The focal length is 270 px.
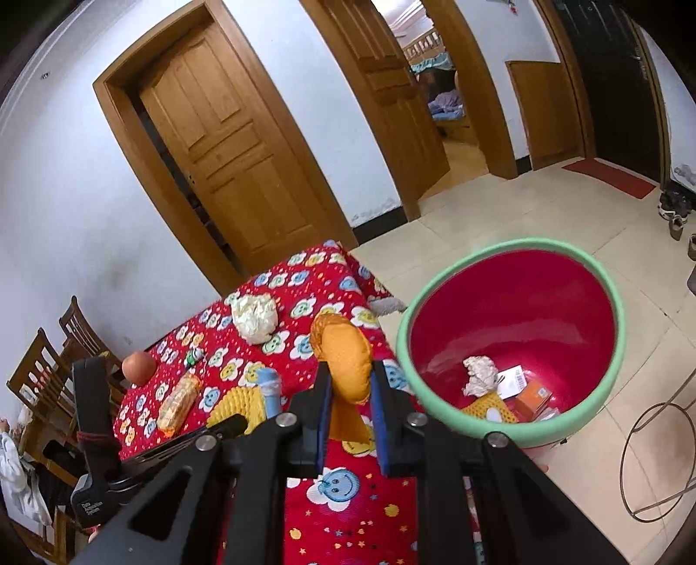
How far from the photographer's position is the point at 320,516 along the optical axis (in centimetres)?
14.0

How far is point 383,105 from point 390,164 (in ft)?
1.72

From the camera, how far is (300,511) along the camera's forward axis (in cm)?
14.7

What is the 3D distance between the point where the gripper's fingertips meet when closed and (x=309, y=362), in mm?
141

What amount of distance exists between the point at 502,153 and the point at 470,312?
183.1cm

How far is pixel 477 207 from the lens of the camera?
1.43 meters

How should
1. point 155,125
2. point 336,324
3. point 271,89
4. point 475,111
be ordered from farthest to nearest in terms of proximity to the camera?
point 475,111, point 155,125, point 271,89, point 336,324

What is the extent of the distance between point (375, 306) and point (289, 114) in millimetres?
1230

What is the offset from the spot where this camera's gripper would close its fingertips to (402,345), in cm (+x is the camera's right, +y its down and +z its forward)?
(5.1, 0.5, 12.5)

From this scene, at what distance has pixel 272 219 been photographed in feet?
5.69

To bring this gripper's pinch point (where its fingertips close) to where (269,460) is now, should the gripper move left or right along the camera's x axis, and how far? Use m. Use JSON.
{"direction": "left", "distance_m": 0.022}

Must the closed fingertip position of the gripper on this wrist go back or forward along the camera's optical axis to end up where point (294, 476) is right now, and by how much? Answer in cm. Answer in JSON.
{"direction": "back", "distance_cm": 6.4}

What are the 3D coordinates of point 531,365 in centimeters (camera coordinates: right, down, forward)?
(30.5, 10.6, 36.2)

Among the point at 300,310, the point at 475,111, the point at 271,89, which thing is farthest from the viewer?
the point at 475,111

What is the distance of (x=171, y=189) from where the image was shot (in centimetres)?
130.9

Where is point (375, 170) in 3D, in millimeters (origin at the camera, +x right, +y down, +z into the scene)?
(155, -767, 1407)

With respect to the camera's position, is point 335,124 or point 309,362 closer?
point 309,362

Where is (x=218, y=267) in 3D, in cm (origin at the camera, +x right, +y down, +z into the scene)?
(-87.8, -23.3, 163.5)

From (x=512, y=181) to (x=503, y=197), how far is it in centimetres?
30.9

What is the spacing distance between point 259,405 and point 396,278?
1107mm

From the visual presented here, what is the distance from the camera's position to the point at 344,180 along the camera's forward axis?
1.42 metres

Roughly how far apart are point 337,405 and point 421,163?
2.12 m

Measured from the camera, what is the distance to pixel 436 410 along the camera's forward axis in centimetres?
18.7

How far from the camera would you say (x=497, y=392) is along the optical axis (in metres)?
0.37

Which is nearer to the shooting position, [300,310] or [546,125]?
[300,310]

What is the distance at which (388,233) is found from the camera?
1.62m

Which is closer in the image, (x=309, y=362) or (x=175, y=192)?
(x=309, y=362)
